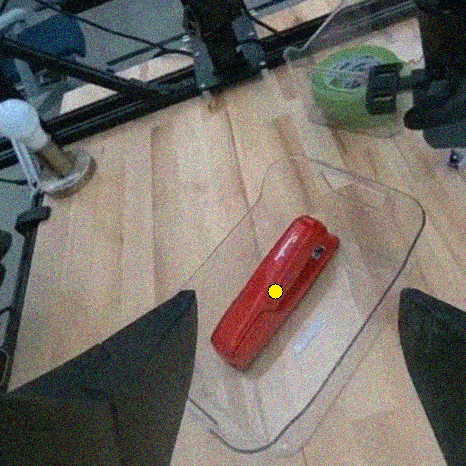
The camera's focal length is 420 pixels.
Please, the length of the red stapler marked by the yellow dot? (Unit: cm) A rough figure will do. The longest visible dimension of the red stapler marked by the yellow dot is 17 centimetres.
